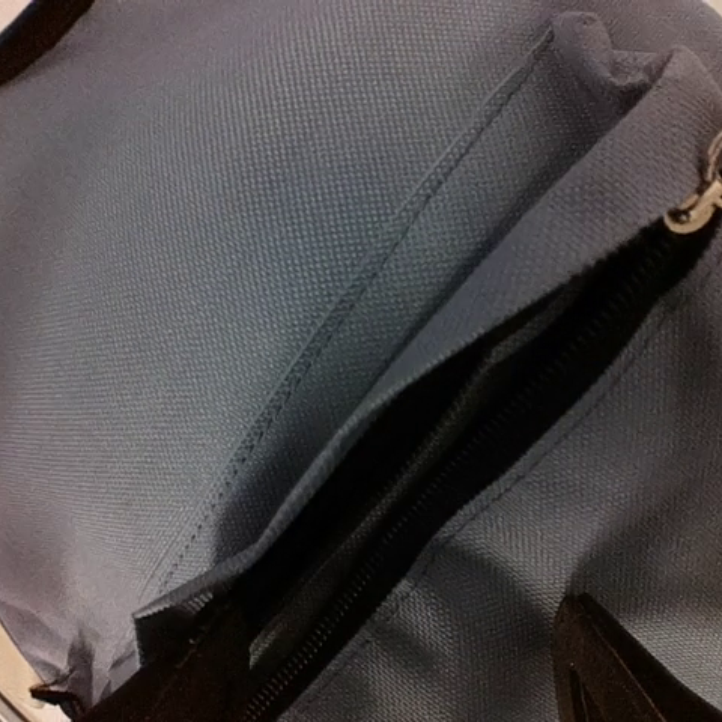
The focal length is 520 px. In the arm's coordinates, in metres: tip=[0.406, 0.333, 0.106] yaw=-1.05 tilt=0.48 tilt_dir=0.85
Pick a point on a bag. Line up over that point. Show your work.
Bag: pixel (543, 432)
Where the gripper would land: (416, 618)
Offset right in the picture ~ 0.022 m
Offset up in the picture ~ 0.039 m
Picture right, in the arm's axes = (cos(yaw), sin(yaw)) = (cos(-1.05), sin(-1.05)) = (0.498, -0.867)
Picture up, in the arm's axes = (-sin(yaw), cos(yaw)) = (0.867, 0.498)
Move = offset right * picture right + offset up * picture up = 0.022 * (0.498, -0.867) + 0.039 * (0.867, 0.498) = (0.045, 0.000) m
Target = tip + move = (0.406, 0.333) + (0.045, 0.000) = (0.451, 0.333) m
Distance to move = sqrt(0.045**2 + 0.000**2) = 0.045 m
Already lined up (within 0.02 m)? 0.045 >= 0.02, so no
